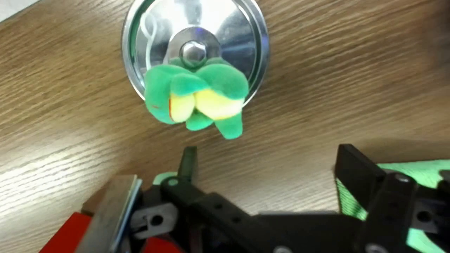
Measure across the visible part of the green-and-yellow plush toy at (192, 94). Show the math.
True span ≈ 5.4 cm
Edge pixels: (145, 87), (243, 102)
Span in pixels = √((243 - 145)² + (102 - 87)²) = 99 px
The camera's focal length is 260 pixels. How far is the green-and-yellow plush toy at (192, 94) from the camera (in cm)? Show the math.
Depth = focal length · true span / span in pixels = 260 · 5.4 / 99 = 14.2 cm
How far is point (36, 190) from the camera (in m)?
0.213
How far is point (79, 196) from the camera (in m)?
0.213
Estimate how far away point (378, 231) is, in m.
0.075
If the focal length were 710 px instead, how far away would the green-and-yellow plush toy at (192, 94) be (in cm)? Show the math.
Depth = focal length · true span / span in pixels = 710 · 5.4 / 99 = 38.7 cm
